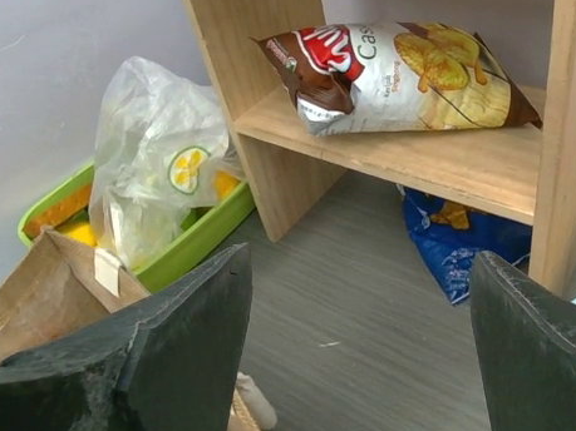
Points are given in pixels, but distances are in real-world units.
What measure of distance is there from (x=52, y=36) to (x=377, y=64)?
1.753 ft

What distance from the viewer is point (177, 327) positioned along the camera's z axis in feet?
0.320

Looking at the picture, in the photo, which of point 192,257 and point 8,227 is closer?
point 192,257

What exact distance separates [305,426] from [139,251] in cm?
29.4

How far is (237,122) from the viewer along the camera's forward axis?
669mm

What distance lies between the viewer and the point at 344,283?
2.376 feet

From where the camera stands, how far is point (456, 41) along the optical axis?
0.529m

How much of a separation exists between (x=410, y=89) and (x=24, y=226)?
1.951 feet

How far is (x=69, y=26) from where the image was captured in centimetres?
82.5

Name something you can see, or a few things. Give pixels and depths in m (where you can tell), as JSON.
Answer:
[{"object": "clear plastic bag", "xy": [154, 158]}, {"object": "floor", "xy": [357, 371], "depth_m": 0.625}]

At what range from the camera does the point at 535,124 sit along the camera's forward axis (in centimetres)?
53.1

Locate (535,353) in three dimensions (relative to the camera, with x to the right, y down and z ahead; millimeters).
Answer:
(41, 23, 86)

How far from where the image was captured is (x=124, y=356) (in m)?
0.079

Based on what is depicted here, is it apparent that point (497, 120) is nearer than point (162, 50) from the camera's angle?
Yes

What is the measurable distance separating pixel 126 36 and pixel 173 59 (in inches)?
3.87

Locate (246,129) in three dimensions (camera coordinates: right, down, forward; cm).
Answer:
(-4.7, -10.4, 66.2)

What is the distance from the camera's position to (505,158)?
51.0cm
